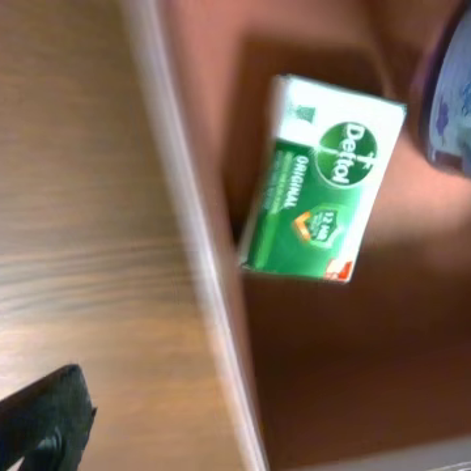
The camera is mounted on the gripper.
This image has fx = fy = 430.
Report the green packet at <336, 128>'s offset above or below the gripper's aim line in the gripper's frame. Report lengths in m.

Move the gripper 0.035 m up.

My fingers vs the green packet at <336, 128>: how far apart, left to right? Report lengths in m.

Roughly 0.016 m right.

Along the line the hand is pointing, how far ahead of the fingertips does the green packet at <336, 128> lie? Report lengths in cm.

10.5 cm forward.

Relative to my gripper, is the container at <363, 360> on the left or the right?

Right!

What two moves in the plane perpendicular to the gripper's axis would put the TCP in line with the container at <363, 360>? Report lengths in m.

Move the gripper 0.036 m right and 0.096 m down.

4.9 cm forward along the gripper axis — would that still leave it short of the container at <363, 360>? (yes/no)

Yes.

